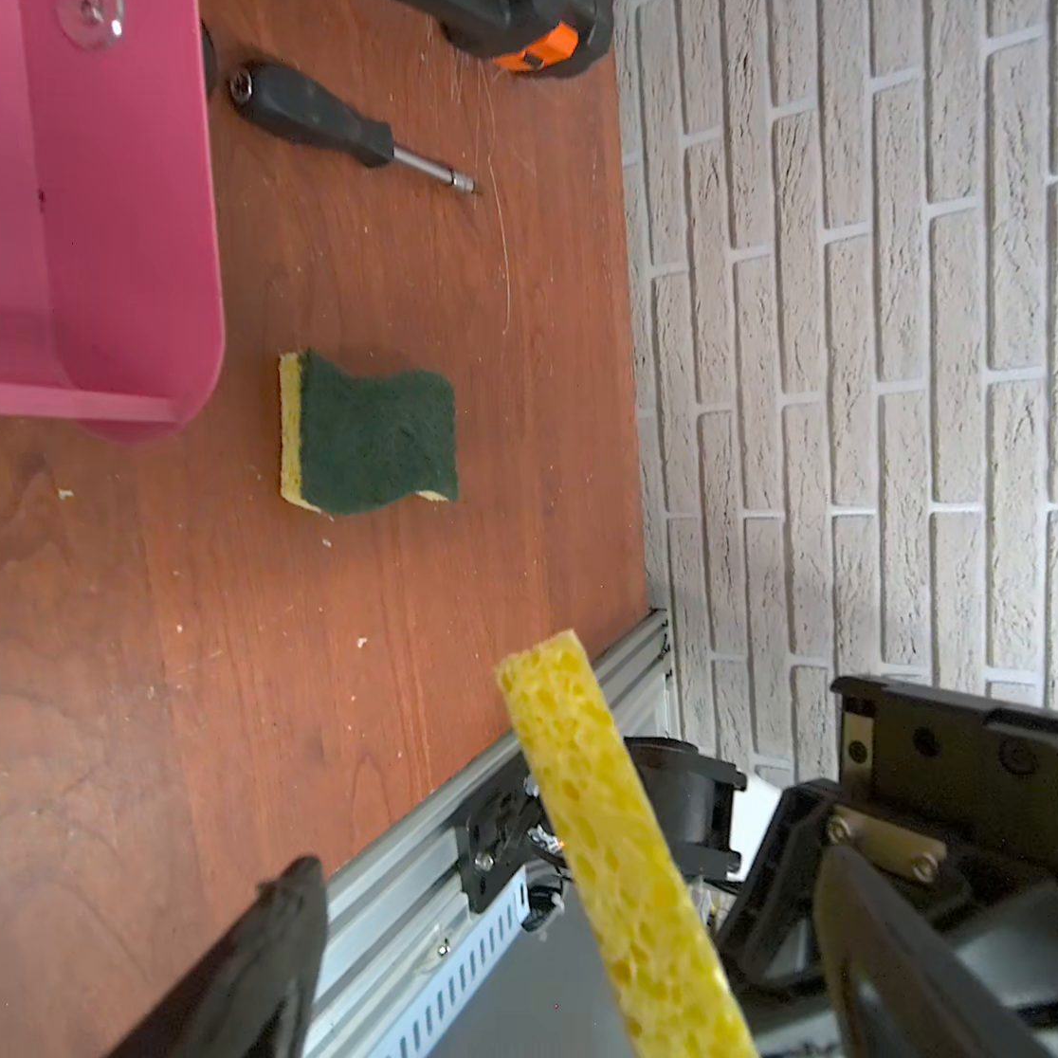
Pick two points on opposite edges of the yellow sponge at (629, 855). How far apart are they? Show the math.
Actual size: about 1.6 cm
Edges: (573, 879), (665, 841)
Apparent size = sqrt((665 - 573)^2 + (879 - 841)^2) = 100 px
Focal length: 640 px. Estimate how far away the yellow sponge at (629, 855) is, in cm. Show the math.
Distance from the camera = focal length * actual size / apparent size = 640 * 1.6 / 100 = 10.2 cm
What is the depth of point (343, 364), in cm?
33.7
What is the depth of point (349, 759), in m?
0.34
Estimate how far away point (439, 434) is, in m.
0.37
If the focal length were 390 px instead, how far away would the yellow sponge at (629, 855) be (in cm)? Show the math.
Distance from the camera = focal length * actual size / apparent size = 390 * 1.6 / 100 = 6.2 cm
